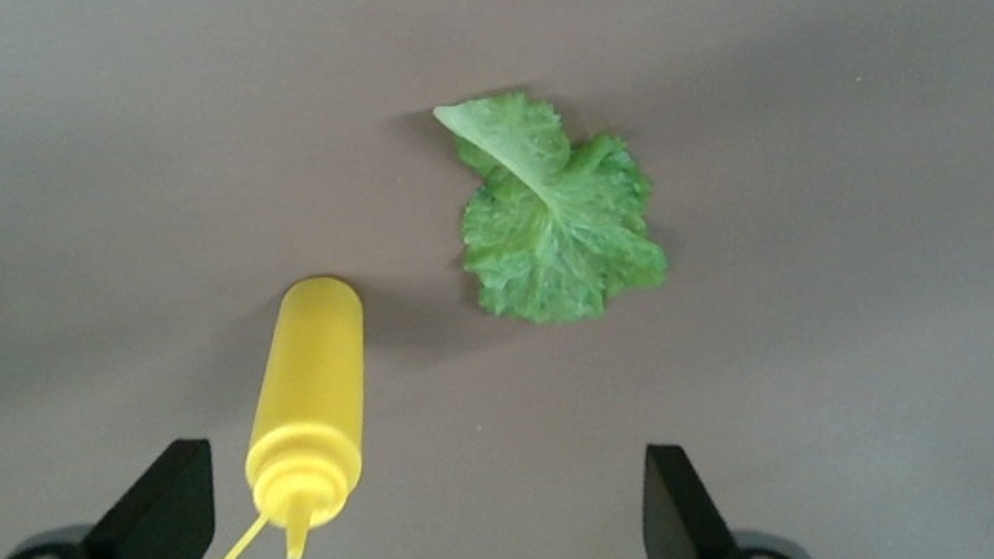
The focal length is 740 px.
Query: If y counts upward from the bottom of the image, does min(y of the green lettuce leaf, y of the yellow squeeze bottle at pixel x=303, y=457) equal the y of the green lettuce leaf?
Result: no
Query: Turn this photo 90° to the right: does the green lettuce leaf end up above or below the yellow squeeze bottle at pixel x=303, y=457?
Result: below
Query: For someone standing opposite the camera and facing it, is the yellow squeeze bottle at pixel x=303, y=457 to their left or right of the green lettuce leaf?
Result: right
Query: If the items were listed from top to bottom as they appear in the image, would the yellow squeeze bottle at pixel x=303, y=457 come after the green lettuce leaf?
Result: yes
